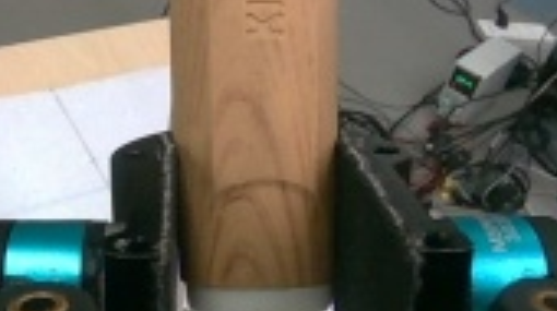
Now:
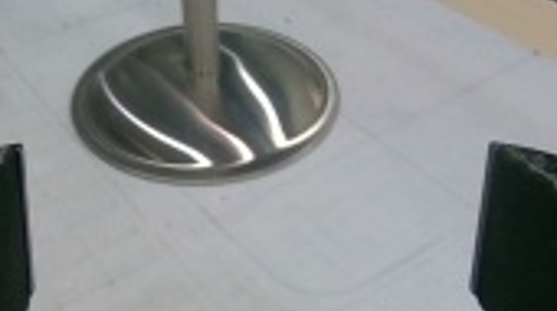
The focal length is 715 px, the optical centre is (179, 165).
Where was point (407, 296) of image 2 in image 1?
out of view
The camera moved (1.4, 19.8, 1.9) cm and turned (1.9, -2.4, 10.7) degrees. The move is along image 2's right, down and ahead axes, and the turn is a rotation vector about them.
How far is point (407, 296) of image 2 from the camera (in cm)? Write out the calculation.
In image 1: out of view, so can't triangulate
Estimated depth ≈ 28.8 cm
